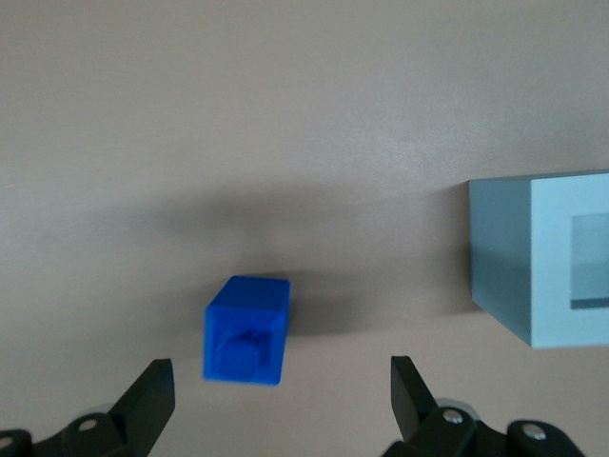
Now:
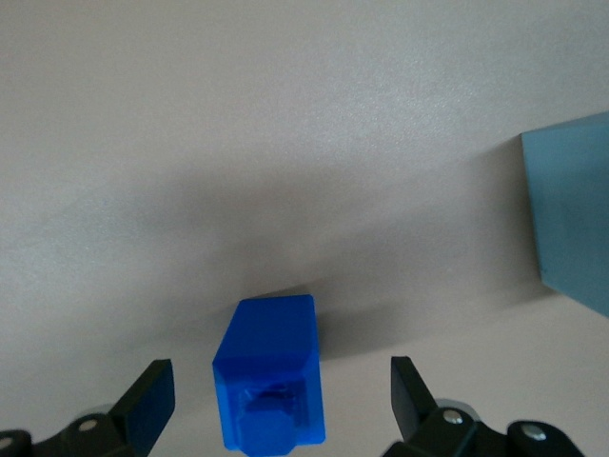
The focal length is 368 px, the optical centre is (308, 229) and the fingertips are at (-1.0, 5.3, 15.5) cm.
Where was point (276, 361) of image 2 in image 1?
[253, 314]
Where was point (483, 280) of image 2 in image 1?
[427, 290]
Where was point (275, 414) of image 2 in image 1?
[246, 346]
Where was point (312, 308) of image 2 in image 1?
[288, 288]
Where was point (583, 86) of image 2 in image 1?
[520, 152]
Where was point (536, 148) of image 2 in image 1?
[478, 193]
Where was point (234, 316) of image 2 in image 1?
[225, 285]
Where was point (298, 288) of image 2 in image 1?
[279, 274]
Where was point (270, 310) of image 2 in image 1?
[254, 285]
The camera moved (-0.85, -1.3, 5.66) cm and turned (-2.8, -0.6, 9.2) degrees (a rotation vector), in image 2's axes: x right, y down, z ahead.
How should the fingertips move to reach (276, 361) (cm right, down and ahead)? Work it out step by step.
In image 1: (253, 314)
Lens distortion: small
Corrected for the turn = (253, 314) rotated by (2.8, 0.6, -9.2) degrees = (270, 302)
Shift in y = 302 − 361 = -59 px
Pixels from centre = 302 − 229 = 73 px
Depth = (focal length × move down − pixels from centre × move ahead) / shift = (368 × (-1.3) − 73 × 5.66) / (-59) = (-478.4 − 413.18) / (-59) = -891.58 / (-59) = 15.1 cm
Right of the camera = (x − centre x) × depth / focal length = (276 − 308) × 15.1 / 368 = -1.3 cm
Down from the camera = (y − centre y) × depth / focal length = (361 − 229) × 15.1 / 368 = 5.4 cm
Offset = (right, down, depth) − fingertips = (-1.3, 5.4, 15.1) − (-1.0, 5.3, 15.5) = (-0.3, 0.1, -0.4) cm
Would closing now pinch that exact spot? yes
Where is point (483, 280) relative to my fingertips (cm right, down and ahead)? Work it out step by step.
In image 1: (427, 290)
Lens distortion: small
Corrected for the turn = (427, 290) rotated by (2.8, 0.6, -9.2) degrees = (437, 252)
Shift in x = 437 − 483 = -46 px
Pixels from centre = 437 − 308 = 129 px
Depth = (focal length × move right − pixels from centre × move ahead) / shift = (368 × (-0.85) − 129 × 5.66) / (-46) = (-312.8 − 730.14) / (-46) = -1042.94 / (-46) = 22.7 cm
Right of the camera = (x − centre x) × depth / focal length = (483 − 308) × 22.7 / 368 = 10.8 cm
Down from the camera = (y − centre y) × depth / focal length = (280 − 229) × 22.7 / 368 = 3.1 cm
Offset = (right, down, depth) − fingertips = (10.8, 3.1, 22.7) − (-1.0, 5.3, 15.5) = (11.8, -2.2, 7.2) cm
Would closing now pinch that exact spot? no
